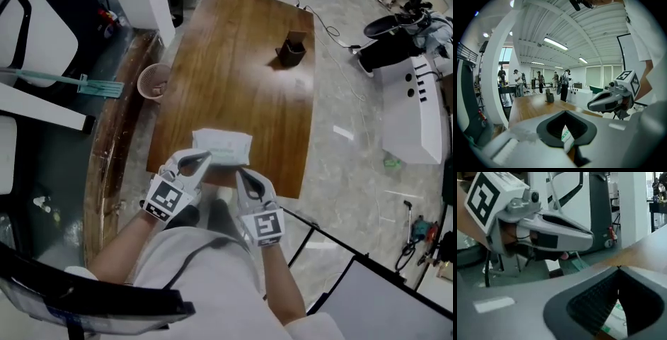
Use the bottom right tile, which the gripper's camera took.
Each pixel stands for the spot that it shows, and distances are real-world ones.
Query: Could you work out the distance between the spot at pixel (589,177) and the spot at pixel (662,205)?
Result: 102.3cm
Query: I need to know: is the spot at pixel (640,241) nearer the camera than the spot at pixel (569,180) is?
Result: yes
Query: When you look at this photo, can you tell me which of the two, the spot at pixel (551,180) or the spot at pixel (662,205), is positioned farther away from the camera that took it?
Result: the spot at pixel (662,205)
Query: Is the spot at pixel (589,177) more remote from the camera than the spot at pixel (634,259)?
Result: yes
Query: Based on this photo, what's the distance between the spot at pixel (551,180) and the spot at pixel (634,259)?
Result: 82.7cm
